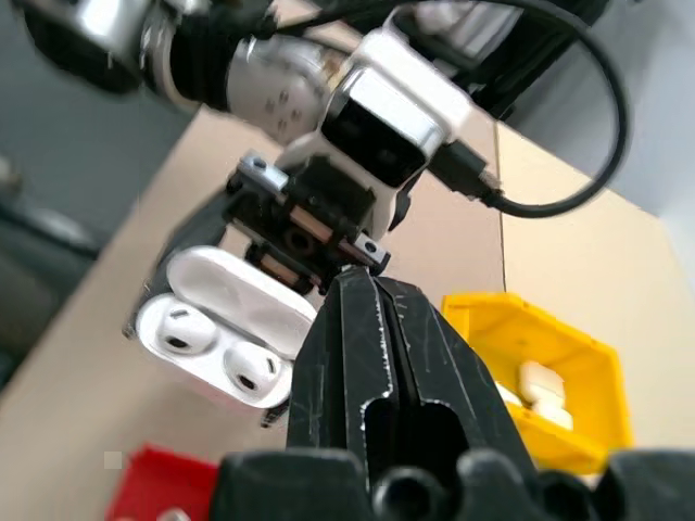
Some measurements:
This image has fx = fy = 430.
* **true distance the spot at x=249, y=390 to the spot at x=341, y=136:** 9 cm
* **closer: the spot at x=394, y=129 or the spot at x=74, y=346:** the spot at x=394, y=129
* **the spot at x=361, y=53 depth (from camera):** 15 cm
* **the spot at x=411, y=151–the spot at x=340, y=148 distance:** 3 cm
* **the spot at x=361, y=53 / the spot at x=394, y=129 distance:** 3 cm
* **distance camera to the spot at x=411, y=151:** 15 cm
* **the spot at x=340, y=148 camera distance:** 16 cm
